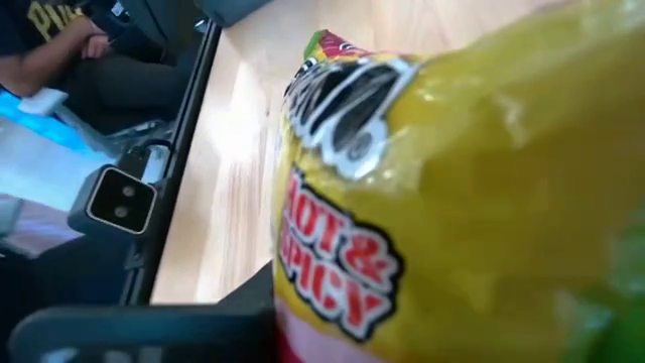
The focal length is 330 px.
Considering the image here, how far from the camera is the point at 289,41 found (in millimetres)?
304

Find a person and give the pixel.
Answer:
[60, 35]

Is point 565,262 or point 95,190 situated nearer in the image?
point 565,262

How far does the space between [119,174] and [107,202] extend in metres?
0.023

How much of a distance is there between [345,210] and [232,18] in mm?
397

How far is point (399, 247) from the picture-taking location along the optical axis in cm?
5.0

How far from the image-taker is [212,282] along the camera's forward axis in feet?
0.669

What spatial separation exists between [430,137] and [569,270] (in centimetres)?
2.6

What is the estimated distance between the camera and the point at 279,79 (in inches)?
11.09

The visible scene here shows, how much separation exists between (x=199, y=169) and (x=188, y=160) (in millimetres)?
22

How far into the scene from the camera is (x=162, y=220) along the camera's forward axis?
0.258 metres

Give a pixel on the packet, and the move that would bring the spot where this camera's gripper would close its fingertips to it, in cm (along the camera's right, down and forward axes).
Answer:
[443,192], offset (0.8, -1.7, -6.1)

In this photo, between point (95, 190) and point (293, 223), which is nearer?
point (293, 223)

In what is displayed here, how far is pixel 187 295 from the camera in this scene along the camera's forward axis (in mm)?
209

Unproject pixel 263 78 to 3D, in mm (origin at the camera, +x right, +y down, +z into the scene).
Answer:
(-51, -92, 296)

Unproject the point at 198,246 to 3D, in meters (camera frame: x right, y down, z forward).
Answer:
(-0.085, 0.046, 0.228)

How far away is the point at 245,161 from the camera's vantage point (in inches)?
9.76

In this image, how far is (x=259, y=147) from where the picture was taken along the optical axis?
24.8 cm

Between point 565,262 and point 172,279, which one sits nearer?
point 565,262
